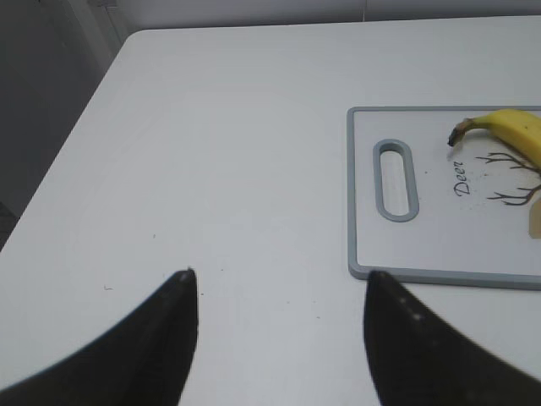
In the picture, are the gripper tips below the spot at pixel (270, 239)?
yes
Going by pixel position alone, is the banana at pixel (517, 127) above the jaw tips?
yes
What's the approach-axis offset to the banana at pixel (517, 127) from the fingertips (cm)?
32
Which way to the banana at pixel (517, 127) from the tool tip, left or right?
right
